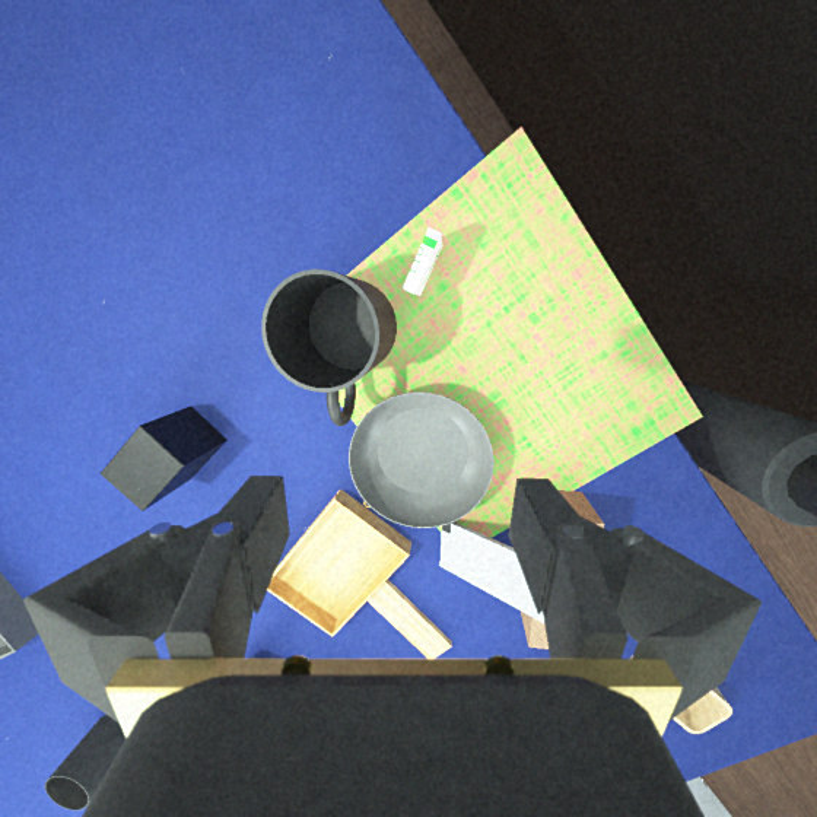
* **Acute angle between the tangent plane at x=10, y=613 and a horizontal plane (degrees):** 90°
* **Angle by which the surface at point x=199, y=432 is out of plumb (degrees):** 0°
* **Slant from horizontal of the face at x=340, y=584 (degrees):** 0°
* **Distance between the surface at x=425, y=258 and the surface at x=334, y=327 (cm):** 11.5 centimetres
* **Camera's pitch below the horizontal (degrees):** 74°
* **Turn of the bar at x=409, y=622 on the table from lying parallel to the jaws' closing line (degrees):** 46°
